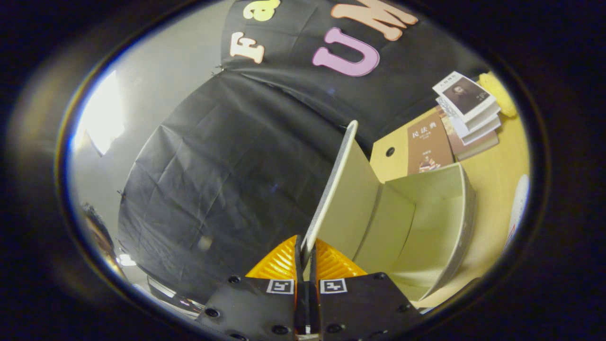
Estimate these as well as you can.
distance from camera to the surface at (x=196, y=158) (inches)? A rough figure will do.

Somewhere near 28 inches.

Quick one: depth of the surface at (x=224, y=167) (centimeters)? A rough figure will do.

75 centimeters.

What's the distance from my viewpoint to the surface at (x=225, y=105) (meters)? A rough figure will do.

0.83 meters or so.

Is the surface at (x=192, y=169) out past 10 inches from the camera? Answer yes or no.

Yes

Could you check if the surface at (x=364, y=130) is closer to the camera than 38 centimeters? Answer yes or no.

No

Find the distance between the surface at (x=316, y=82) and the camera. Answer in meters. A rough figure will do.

Roughly 0.76 meters.

